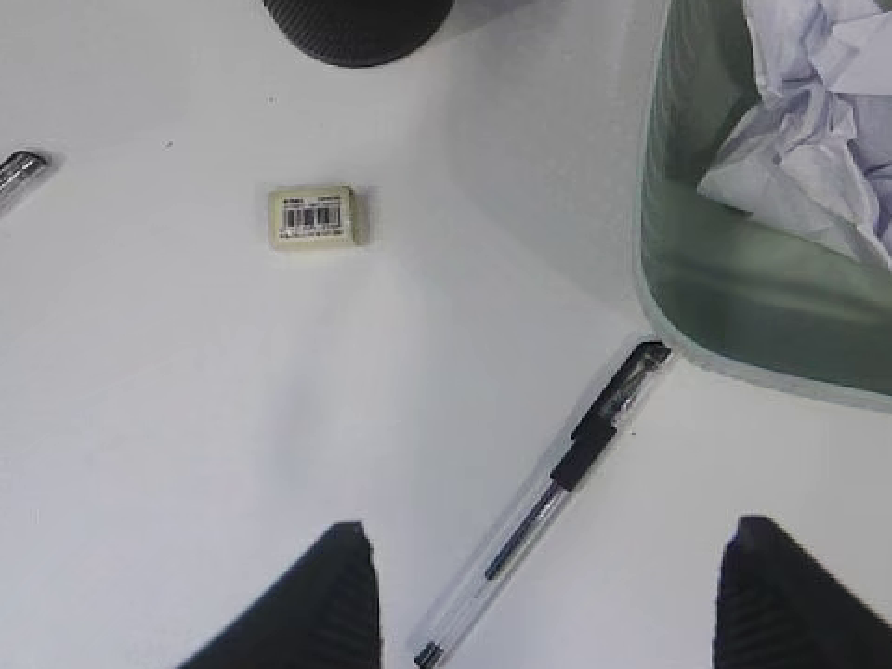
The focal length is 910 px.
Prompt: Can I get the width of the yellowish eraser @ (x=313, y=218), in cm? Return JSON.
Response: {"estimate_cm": 3.3}

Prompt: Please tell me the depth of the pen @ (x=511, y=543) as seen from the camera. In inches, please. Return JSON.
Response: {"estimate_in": 13.7}

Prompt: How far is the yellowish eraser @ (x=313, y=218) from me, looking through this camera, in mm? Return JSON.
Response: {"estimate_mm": 355}

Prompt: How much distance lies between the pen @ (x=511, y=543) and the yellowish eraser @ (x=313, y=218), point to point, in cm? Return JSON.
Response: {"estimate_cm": 14.7}

